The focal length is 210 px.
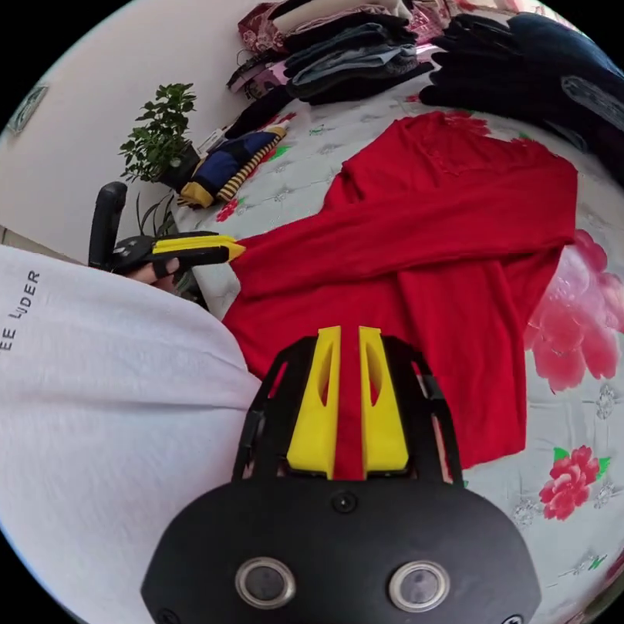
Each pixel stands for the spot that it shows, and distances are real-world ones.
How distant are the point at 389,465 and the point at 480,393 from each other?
5.83 inches

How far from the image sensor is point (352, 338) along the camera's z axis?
21.9cm

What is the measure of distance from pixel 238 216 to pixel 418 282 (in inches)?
15.91

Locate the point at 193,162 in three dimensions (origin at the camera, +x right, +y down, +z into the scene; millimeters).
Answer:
(-407, -503, 577)

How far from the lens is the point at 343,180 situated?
0.977ft

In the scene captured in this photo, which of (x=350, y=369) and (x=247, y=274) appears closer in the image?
(x=350, y=369)

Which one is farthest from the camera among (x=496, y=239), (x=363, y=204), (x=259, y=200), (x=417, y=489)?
(x=259, y=200)

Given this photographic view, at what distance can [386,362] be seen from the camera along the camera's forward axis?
0.288 ft

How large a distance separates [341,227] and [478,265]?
0.16 metres

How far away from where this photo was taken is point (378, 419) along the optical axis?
6.5cm

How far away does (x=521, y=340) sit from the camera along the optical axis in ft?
0.42

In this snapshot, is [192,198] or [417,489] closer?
[417,489]

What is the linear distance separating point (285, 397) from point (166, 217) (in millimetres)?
1287

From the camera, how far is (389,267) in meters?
0.22

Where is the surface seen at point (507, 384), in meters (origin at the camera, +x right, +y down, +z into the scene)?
(0.163, 0.058, 0.126)

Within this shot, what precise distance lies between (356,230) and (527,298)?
0.20 meters

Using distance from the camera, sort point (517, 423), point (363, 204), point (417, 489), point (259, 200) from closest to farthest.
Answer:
point (417, 489), point (517, 423), point (363, 204), point (259, 200)

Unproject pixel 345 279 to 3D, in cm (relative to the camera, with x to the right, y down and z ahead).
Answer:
(3.7, -3.7, 24.2)

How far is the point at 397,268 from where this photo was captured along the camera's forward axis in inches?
8.39

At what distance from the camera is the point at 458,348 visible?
6.29 inches

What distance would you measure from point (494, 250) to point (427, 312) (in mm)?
98

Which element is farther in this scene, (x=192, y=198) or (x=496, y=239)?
(x=192, y=198)

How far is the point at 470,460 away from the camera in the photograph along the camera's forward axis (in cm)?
11.8
